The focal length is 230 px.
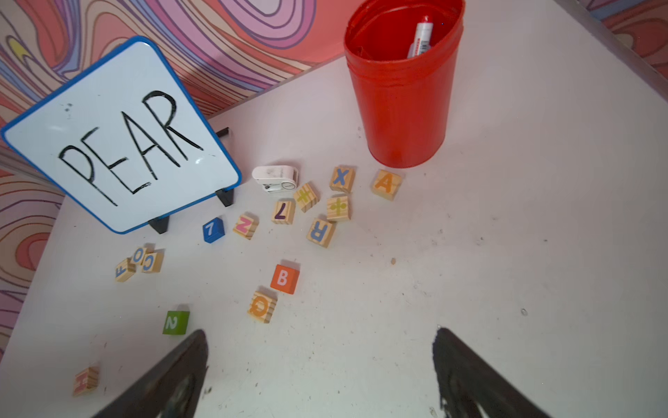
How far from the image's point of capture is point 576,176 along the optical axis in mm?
258

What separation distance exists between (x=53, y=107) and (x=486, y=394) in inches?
20.95

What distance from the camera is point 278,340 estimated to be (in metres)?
0.301

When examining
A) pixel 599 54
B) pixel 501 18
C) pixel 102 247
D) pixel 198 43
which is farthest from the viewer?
pixel 102 247

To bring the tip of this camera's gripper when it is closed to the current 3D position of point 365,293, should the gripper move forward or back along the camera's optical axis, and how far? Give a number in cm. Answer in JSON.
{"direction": "forward", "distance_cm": 19.2}

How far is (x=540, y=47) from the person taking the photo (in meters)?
0.332

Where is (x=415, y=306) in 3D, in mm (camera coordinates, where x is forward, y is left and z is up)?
(263, -105, -103)

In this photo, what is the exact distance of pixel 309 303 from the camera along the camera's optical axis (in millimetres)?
306

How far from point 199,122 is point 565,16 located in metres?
0.550

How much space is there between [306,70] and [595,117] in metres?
0.461

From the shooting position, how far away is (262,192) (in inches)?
15.98

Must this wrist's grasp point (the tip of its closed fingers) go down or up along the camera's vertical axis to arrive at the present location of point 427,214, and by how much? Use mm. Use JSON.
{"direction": "up", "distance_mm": 44}

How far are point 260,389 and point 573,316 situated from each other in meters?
0.336

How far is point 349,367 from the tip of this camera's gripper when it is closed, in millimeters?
206

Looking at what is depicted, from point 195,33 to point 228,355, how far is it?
1.672ft

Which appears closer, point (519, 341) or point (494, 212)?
point (519, 341)

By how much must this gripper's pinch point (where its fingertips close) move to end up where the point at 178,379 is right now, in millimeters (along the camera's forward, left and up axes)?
(-19, 48, -1)

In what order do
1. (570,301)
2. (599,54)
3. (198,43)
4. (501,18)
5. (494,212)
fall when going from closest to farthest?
1. (570,301)
2. (494,212)
3. (599,54)
4. (501,18)
5. (198,43)

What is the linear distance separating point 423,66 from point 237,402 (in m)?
0.400

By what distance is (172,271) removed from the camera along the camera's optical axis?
408 mm

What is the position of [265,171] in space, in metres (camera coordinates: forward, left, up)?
(0.369, 0.090, 0.055)

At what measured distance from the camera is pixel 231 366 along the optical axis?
0.309 m

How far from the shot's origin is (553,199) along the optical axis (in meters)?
0.257

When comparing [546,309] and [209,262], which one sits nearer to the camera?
[546,309]

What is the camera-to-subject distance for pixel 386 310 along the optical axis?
10.71 inches

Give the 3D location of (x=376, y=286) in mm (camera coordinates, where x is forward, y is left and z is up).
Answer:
(285, -65, -89)

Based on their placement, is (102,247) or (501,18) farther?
(102,247)
